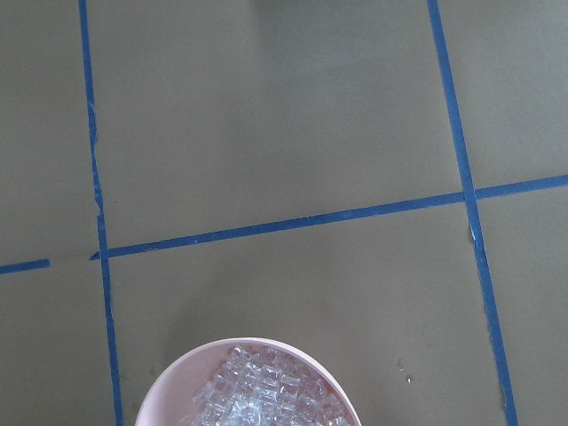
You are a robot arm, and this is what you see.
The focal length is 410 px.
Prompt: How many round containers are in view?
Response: There is one round container in view.

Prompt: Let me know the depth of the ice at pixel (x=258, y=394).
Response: About 383 millimeters

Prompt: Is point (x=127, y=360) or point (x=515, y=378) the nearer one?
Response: Point (x=515, y=378)

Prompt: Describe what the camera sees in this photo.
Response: The view looks down on a plain grey-brown surface crossed by lines of blue tape that form a grid. At the bottom edge, partly cut off, is a round pale pink container filled with small clear pieces that look like ice or plastic cubes.

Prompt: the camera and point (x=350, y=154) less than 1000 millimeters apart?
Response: Yes

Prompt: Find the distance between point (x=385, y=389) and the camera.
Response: About 409 millimeters

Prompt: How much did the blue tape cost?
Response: The photo can't show what the tape cost, so I can't tell.

